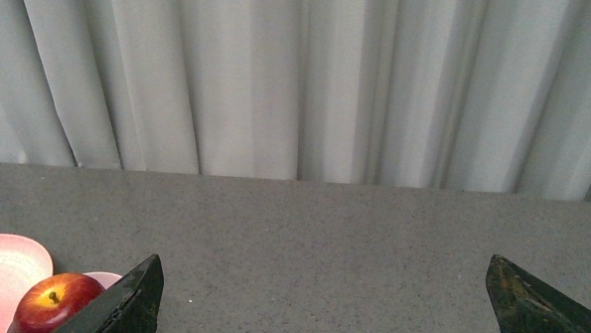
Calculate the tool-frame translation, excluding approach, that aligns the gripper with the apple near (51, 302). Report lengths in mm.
Left: 215mm, then down: 201mm
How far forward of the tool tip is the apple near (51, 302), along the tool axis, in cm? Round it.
17cm
